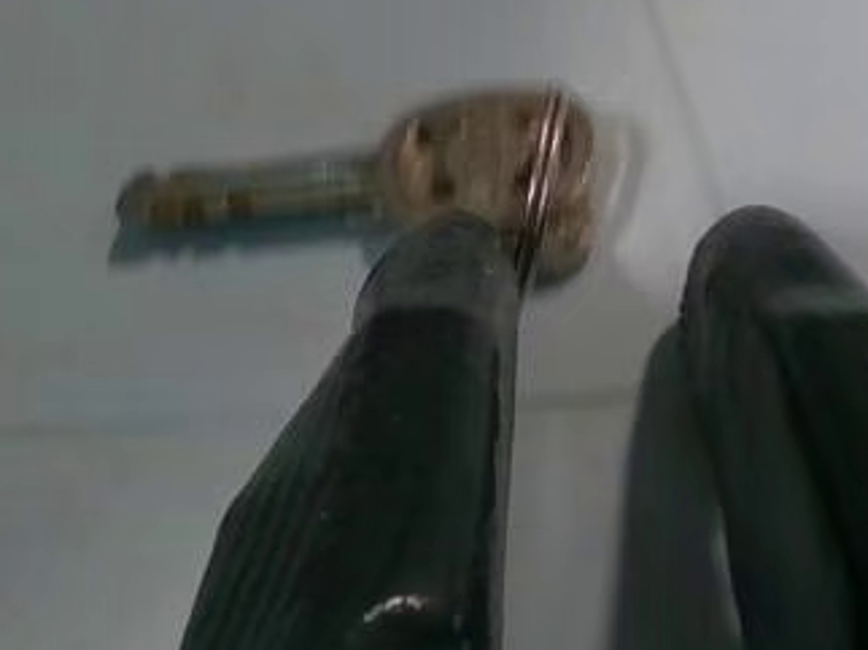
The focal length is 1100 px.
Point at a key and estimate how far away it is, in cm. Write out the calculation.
Location: (505, 157)
Opposite edges: (125, 186), (591, 186)
Size in the image = 591 − 125 = 466 px
Physical size ≈ 5.5 cm
Distance = focal length × physical size ÷ size in the image = 1100 × 5.5 ÷ 466 = 13.0 cm
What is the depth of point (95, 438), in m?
0.112
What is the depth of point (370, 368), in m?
0.077
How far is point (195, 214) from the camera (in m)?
0.124
